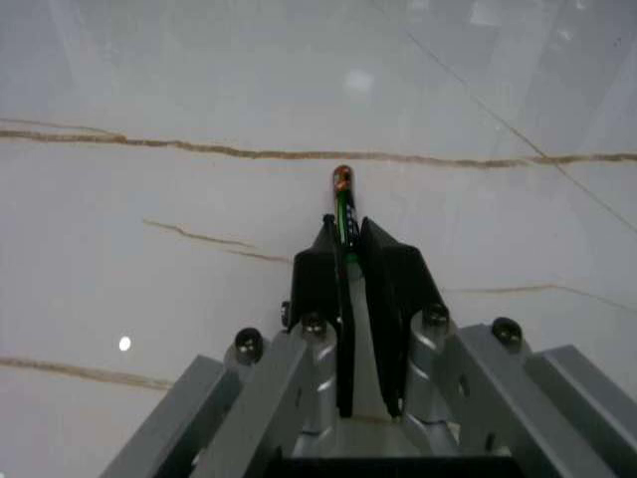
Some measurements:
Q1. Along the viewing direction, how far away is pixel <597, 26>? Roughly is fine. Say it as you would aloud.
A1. Twenty-one centimetres

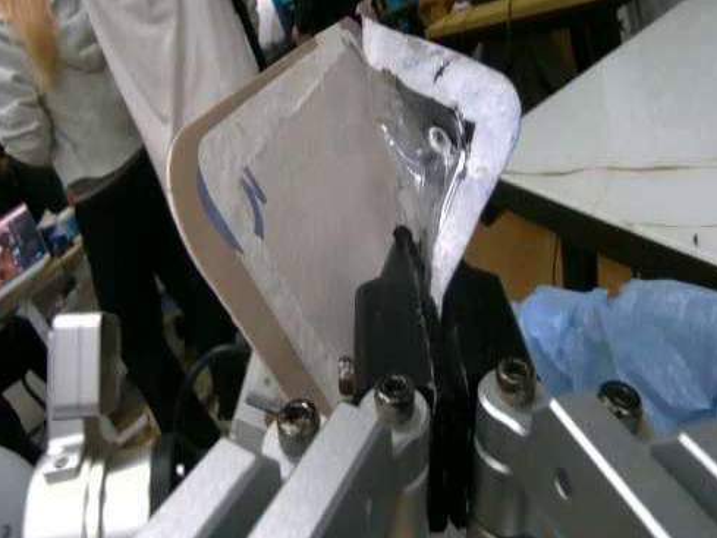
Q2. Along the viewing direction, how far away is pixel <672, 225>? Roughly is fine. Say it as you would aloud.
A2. Thirty-six centimetres

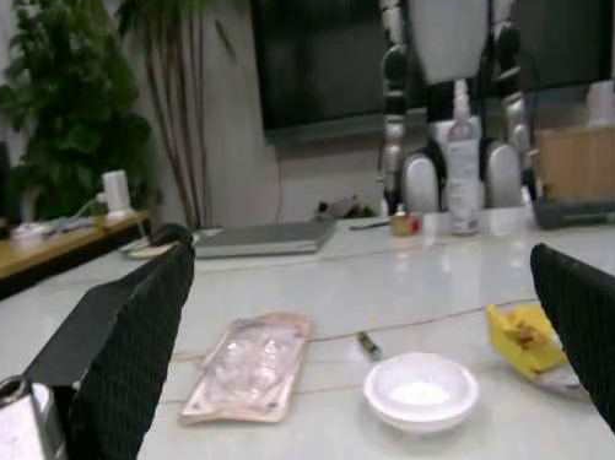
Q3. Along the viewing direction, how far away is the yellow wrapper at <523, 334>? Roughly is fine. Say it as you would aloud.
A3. Thirty-three centimetres

